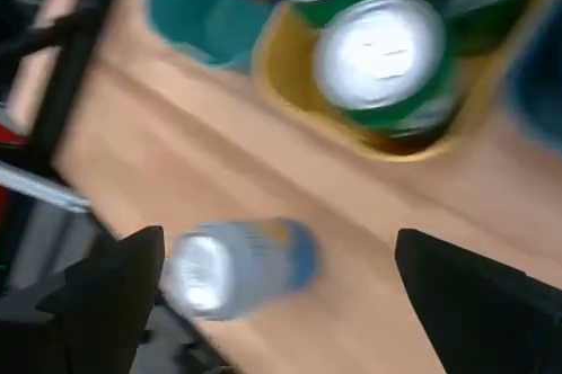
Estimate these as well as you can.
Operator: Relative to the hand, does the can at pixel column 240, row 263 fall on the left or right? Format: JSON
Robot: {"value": "left"}
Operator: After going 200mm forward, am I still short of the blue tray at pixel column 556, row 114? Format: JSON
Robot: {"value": false}
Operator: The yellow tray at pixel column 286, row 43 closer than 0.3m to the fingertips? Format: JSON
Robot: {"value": true}
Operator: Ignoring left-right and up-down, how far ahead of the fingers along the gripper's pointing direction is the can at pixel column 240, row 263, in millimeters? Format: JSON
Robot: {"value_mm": 91}
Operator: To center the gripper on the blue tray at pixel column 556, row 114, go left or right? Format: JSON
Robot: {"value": "right"}
